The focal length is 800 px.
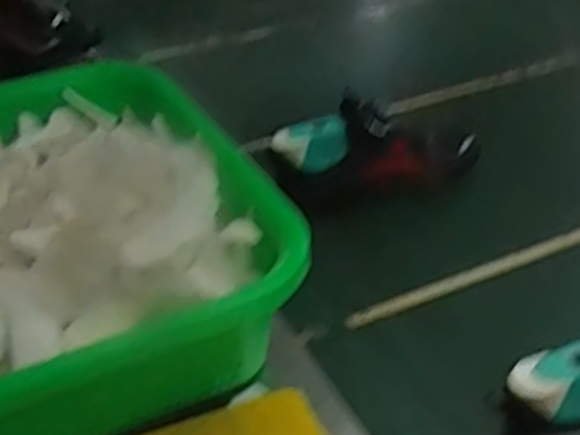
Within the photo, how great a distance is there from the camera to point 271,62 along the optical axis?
1.315 m

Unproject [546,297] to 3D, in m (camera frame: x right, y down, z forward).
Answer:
(0.224, 0.070, 0.685)

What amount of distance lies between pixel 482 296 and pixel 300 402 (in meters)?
0.233

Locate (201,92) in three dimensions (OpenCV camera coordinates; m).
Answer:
(-0.135, -0.192, 1.236)

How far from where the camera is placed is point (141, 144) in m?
0.665

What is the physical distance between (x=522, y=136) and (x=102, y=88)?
0.450m

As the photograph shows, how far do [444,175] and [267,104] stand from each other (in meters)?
0.616

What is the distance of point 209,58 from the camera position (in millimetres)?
1208

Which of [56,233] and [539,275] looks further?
[539,275]

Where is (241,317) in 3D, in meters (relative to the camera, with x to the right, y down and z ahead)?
(-0.031, 0.064, 0.508)

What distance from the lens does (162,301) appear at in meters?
0.534

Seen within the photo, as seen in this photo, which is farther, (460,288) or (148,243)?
(460,288)

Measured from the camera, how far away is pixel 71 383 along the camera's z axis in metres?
0.460

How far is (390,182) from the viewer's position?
0.790 meters

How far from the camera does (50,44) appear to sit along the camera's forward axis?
1119 millimetres

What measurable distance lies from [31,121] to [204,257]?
0.308m

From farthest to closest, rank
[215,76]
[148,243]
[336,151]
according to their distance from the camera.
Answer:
[215,76] > [336,151] > [148,243]

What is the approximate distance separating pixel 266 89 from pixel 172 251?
85.0cm

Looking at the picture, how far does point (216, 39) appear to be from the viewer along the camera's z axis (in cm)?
121.5

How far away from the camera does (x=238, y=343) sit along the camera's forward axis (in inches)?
20.80

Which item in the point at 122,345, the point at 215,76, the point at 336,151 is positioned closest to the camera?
the point at 122,345

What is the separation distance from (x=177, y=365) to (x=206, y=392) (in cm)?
4.9

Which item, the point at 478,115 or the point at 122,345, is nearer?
the point at 122,345
